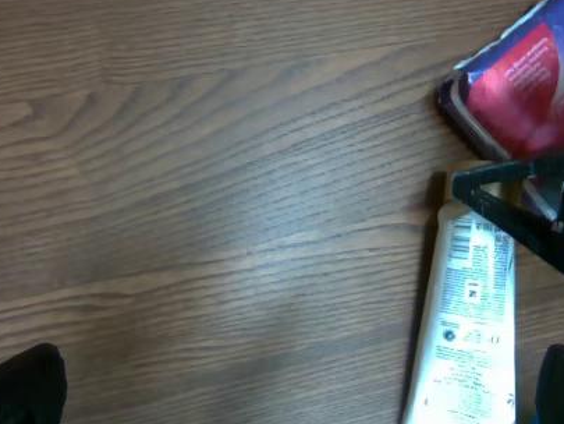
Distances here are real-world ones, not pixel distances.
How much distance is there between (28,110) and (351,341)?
0.260 metres

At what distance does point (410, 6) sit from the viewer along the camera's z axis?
13.19 inches

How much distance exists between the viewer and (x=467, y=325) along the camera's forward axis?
0.282 metres

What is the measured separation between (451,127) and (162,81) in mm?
208

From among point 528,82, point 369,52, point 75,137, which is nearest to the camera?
point 528,82

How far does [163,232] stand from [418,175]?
0.180 m

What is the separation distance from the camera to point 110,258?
11.46 inches

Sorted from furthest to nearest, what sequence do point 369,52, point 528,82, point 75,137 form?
point 369,52, point 75,137, point 528,82

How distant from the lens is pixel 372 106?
0.322m

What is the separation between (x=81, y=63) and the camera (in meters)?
0.304

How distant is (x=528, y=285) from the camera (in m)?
0.319

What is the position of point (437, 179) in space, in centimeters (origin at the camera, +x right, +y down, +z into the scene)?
(11.2, -2.3, 32.1)

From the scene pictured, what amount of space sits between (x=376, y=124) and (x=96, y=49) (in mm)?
199

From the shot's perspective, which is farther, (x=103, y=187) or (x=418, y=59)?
(x=418, y=59)

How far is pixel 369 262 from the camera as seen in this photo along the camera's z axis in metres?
0.308

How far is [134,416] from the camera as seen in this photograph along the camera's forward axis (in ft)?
0.923

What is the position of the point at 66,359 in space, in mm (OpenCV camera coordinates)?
(-133, 91, 281)

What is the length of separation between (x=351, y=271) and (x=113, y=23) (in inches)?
9.21

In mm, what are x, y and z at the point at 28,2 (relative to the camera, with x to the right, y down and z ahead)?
(-170, -141, 305)

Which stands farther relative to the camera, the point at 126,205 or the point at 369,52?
the point at 369,52

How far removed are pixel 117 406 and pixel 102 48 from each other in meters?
0.233

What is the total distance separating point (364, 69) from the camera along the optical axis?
12.79 inches
